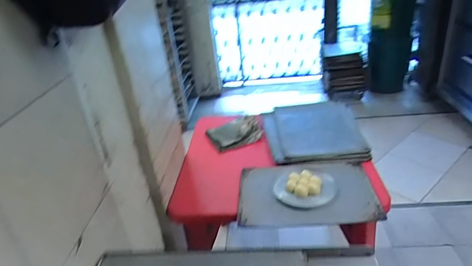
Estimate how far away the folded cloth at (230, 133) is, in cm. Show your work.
Opposite edges: (211, 141), (261, 125)
True size ≈ 23.8 cm
Size in the image = √((261 − 211)² + (141 − 125)²) = 52 px
Focal length ≈ 350 px
Depth = focal length × true size ÷ size in the image = 350 × 23.8 ÷ 52 = 160.2 cm
